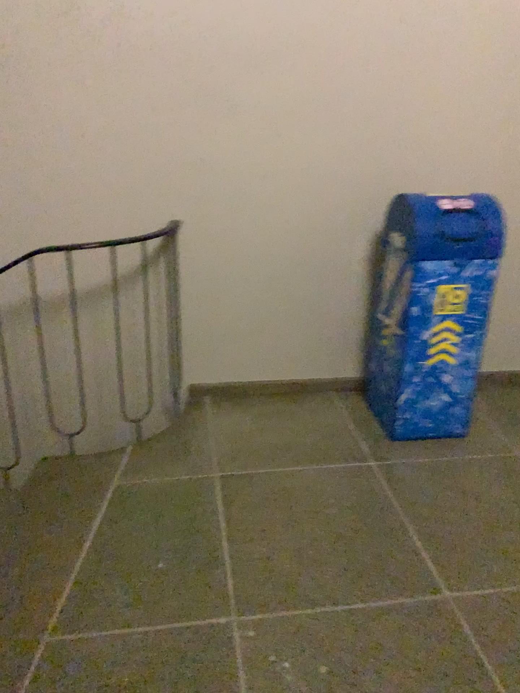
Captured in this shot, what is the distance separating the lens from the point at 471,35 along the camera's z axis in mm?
2584

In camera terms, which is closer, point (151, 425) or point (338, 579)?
point (338, 579)

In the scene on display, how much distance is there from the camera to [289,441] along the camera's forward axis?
8.61 feet

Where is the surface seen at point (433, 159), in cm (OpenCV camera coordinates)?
(83, -85, 272)

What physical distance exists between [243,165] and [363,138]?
1.86ft

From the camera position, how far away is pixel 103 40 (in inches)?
92.8

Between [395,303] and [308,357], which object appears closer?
[395,303]

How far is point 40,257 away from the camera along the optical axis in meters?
2.61

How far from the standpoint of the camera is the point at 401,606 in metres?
1.76

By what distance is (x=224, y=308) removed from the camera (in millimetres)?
2867

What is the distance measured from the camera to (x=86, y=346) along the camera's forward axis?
9.16ft

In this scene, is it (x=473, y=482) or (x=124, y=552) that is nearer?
(x=124, y=552)

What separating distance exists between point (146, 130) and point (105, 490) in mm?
1533

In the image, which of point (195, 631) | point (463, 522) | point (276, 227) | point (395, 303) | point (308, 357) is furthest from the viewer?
point (308, 357)

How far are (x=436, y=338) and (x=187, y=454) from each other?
1214mm

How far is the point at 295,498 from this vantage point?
7.34ft

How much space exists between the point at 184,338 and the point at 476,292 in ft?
4.59

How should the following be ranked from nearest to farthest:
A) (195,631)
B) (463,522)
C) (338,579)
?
(195,631) < (338,579) < (463,522)

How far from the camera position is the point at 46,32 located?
2.32 metres

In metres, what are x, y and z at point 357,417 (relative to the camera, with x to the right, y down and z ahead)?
(0.49, 0.39, 2.86)

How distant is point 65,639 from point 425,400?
1.72 metres

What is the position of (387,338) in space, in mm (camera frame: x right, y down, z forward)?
(567, -2, 2537)

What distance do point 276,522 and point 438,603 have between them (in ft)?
2.00
